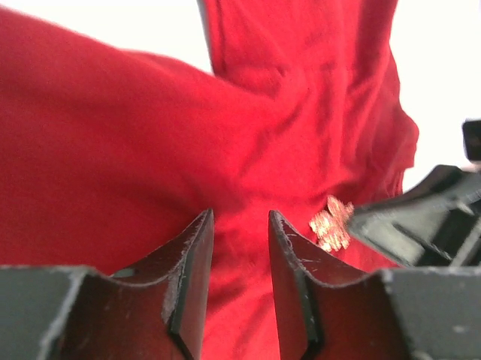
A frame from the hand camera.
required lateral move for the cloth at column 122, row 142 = Left
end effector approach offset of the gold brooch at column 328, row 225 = 37 mm
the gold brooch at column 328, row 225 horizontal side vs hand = Right
